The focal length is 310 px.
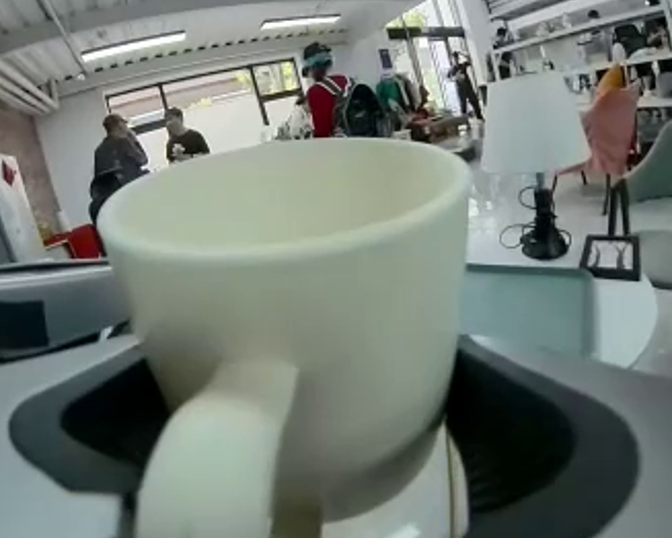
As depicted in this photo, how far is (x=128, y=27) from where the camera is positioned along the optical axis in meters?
2.31

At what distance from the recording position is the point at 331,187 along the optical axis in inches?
4.02

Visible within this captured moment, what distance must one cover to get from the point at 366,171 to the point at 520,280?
56.7 centimetres

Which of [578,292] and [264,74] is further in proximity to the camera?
[264,74]

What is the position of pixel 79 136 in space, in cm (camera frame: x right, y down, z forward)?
(-371.7, -172.1, 330.0)

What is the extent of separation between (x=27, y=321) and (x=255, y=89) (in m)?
5.04

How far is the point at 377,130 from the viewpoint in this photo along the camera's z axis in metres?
1.53

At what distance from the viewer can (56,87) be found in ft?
9.42

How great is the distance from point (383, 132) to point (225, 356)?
1683 mm

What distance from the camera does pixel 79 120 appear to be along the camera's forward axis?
3.22m

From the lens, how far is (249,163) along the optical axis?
9.5 centimetres

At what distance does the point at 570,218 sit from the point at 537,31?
220.6 cm

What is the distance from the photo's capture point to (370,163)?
0.310ft

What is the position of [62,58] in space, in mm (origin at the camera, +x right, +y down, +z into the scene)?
(-3371, -2391, 2345)

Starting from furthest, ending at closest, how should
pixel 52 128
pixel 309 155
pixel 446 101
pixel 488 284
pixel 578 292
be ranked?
pixel 446 101
pixel 52 128
pixel 488 284
pixel 578 292
pixel 309 155

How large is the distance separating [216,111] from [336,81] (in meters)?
3.48

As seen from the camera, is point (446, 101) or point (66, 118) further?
point (446, 101)

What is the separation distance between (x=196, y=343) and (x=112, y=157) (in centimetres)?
278.5

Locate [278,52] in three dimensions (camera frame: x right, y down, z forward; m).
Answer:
(-0.873, -3.407, 4.059)

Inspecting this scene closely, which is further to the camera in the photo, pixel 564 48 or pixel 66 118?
pixel 66 118

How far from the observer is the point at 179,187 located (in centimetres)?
8.3

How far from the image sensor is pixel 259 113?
169.86 inches

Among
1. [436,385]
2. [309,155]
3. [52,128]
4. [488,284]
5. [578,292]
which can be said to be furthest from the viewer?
[52,128]
